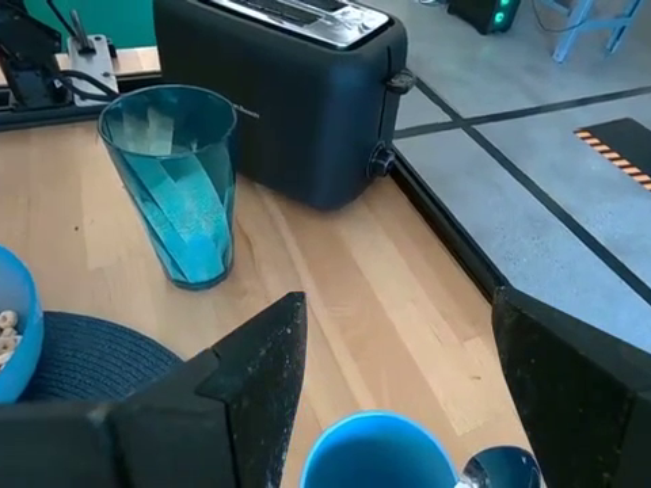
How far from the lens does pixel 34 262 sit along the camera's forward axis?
407 millimetres

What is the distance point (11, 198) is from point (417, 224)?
0.418m

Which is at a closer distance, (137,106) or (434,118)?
(137,106)

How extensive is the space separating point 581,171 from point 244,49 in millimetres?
2066

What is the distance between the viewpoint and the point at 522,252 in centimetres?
161.7

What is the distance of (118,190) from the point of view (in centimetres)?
48.0

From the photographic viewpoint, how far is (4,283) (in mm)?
339

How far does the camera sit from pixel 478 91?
8.047ft

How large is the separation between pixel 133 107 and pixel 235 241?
0.161m

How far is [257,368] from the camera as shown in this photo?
7.0 cm

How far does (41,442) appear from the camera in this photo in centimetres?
3.6

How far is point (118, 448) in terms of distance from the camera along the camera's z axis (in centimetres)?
3.8

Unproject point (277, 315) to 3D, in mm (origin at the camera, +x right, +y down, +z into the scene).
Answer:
(-10, 14, 91)

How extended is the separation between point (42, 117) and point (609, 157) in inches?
92.90

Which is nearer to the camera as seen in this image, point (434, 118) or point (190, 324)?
point (190, 324)

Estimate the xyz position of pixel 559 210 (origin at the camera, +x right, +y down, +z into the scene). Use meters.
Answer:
(0.988, -0.140, 1.796)

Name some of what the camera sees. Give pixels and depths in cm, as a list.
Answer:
- blue cup [377, 454]: 25.2 cm

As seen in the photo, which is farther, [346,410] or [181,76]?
[181,76]
